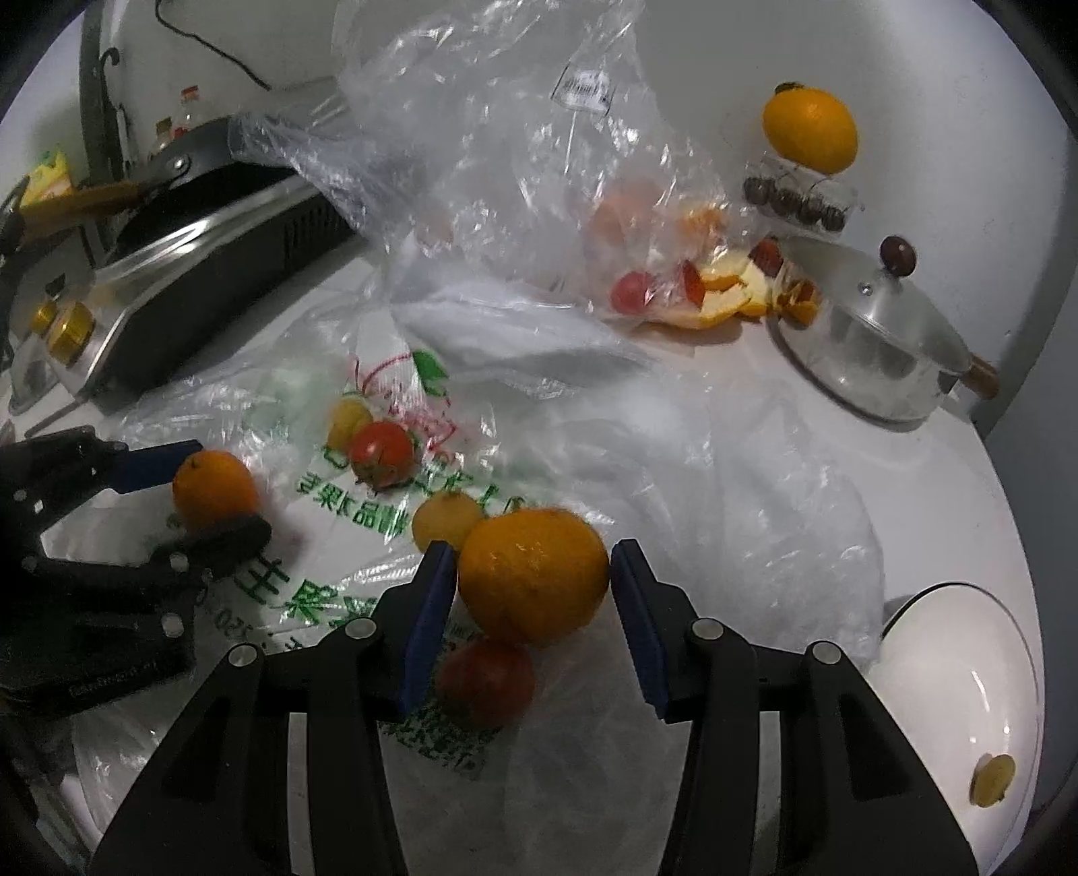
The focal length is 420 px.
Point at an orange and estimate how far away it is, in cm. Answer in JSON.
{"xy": [533, 567], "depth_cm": 10.0}
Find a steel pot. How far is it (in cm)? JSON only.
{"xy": [874, 341], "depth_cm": 16.9}
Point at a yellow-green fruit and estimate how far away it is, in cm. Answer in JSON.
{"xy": [802, 132], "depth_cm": 22.5}
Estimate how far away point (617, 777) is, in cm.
9.1
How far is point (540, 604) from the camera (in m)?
0.099
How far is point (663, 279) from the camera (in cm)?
22.2
